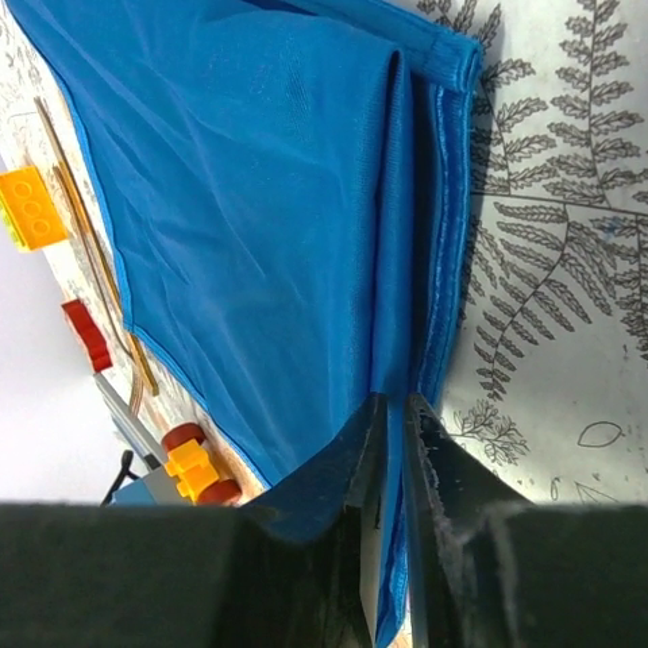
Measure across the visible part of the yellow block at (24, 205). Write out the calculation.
Physical span ≈ 6.3 cm
Edges: (10, 172), (43, 246)
Span in the image = sqrt((43 - 10)^2 + (246 - 172)^2) = 81 px
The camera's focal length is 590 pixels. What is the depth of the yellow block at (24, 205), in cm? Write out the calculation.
Depth = focal length * physical span / span in the image = 590 * 6.3 / 81 = 45.9 cm
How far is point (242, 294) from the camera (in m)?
0.222
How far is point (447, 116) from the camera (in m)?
0.109
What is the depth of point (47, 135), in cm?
39.5
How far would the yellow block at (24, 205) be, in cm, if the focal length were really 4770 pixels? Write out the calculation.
Depth = focal length * physical span / span in the image = 4770 * 6.3 / 81 = 371.0 cm
